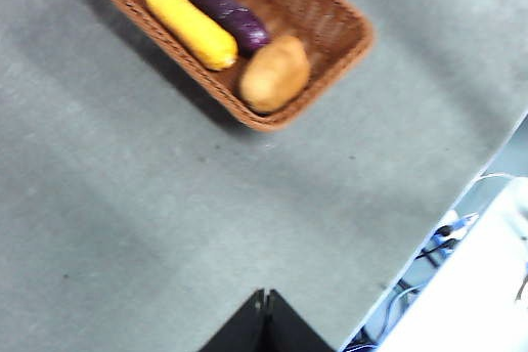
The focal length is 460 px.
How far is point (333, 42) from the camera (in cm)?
56.7
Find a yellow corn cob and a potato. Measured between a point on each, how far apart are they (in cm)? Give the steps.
Yellow corn cob: pixel (213, 46), depth: about 52.6 cm
Potato: pixel (276, 75), depth: about 51.2 cm
Gap across the image: about 8.0 cm
Depth gap = 52.6 - 51.2 = 1.4 cm
Distance = sqrt(gap across the image^2 + depth gap^2) = sqrt(8.0^2 + 1.4^2) = 8.1 cm
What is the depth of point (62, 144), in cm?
52.9
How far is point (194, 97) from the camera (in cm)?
57.3
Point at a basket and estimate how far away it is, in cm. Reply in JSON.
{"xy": [304, 8], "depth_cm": 56.4}
